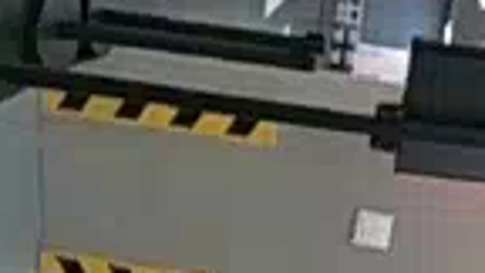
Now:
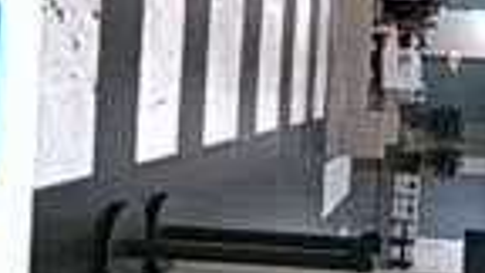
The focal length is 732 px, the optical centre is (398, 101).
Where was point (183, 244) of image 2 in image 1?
[118, 29]
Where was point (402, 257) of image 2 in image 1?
[342, 61]
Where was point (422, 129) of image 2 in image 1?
out of view
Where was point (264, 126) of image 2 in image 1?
out of view
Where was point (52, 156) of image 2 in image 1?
out of view
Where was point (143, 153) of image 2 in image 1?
out of view
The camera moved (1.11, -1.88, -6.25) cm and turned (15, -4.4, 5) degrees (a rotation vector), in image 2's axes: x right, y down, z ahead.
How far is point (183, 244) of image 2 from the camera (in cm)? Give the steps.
In image 1: (118, 29)
Lens distortion: small
With the camera's turn undone = (118, 29) rotated by (-15, 4.4, -5) degrees = (181, 243)
Parallax in x = 181 - 183 = -2 px, too small to triangulate
Estimated depth ≈ 249.0 cm
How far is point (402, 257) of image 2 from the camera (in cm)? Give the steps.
In image 1: (342, 61)
Lens distortion: small
With the camera's turn undone = (342, 61) rotated by (-15, 4.4, -5) degrees = (403, 257)
Parallax in x = 403 - 402 = 1 px, too small to triangulate
Estimated depth ≈ 1250.9 cm
